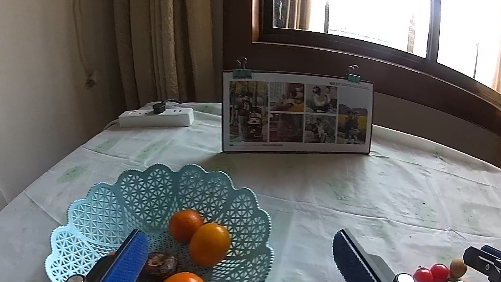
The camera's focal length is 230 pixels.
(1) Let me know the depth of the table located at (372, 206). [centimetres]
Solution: I'd say 29.0 cm.
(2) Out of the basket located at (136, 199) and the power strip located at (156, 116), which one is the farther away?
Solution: I think the power strip.
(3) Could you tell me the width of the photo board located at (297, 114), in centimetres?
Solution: Around 13.8 cm across.
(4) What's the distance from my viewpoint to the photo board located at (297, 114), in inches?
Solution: I'd estimate 15.5 in.
